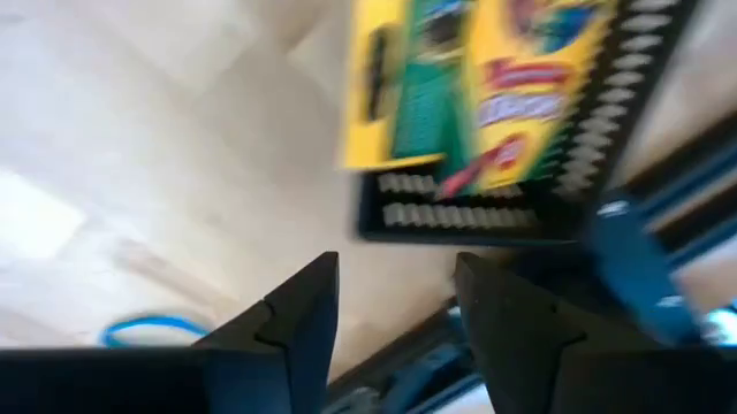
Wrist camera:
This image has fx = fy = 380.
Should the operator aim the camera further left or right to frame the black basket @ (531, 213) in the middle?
Right
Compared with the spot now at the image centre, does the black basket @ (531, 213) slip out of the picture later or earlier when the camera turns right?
Later
